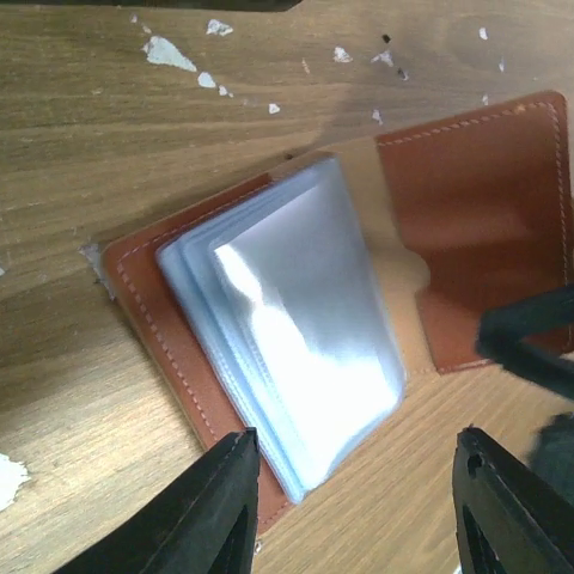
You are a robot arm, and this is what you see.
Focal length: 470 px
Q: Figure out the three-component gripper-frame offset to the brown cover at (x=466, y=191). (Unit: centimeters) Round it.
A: Right by 4 cm, then up by 4 cm, then forward by 8 cm
